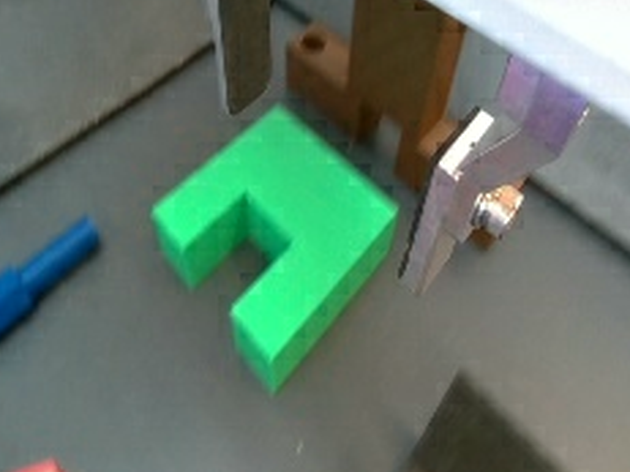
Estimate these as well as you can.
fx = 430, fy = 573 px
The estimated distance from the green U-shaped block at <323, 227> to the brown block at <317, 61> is 11.7 cm.
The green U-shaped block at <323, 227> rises 3.0 cm from the table.
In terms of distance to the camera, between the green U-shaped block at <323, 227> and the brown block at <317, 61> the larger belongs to the brown block.
